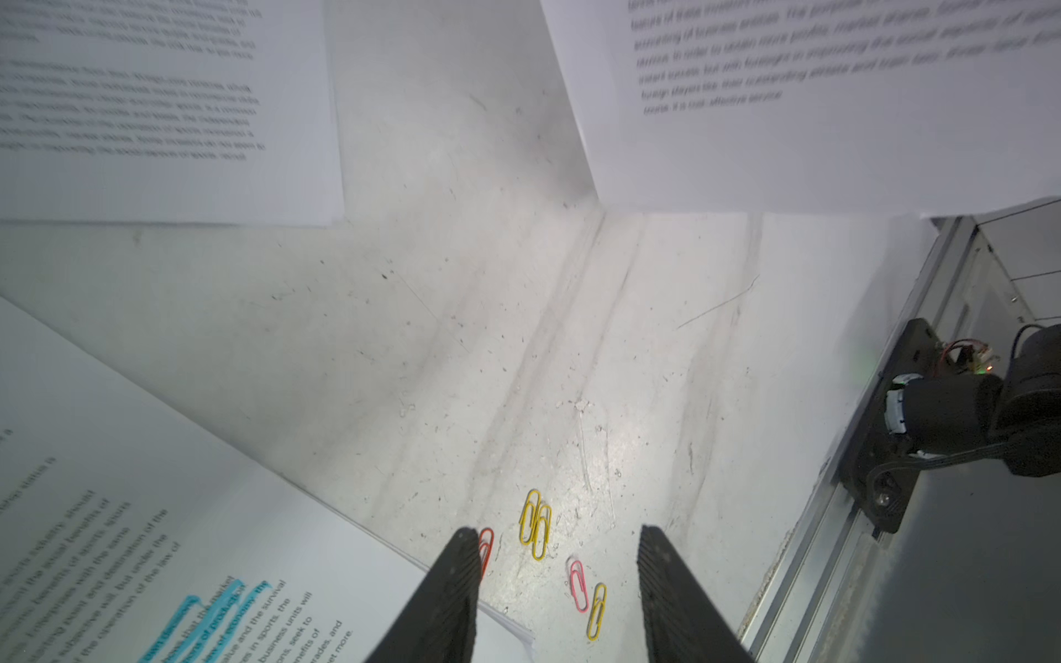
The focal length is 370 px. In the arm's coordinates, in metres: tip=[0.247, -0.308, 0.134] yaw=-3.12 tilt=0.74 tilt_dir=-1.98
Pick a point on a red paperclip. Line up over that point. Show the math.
Red paperclip: pixel (576, 572)
Spot straight below the gripper: (471, 471)
Gap right in the image: about 0.064 m
Gap up in the image: about -0.057 m
Image right, in the arm's axes = (cos(yaw), sin(yaw)) = (cos(-3.12), sin(-3.12)) = (-1.000, -0.022)
Image up, in the arm's axes = (-sin(yaw), cos(yaw)) = (0.022, -1.000)
Move = gap right * image right + gap up * image up = 0.064 * (-1.000, -0.022) + (-0.057) * (0.022, -1.000) = (-0.065, 0.056) m
New position = tip + move = (0.247, -0.308) + (-0.065, 0.056) = (0.182, -0.252) m
Distance to move = sqrt((-0.065)^2 + 0.056^2) = 0.086 m
Lined up before moving (within 0.02 m)? 0.086 >= 0.02, so no
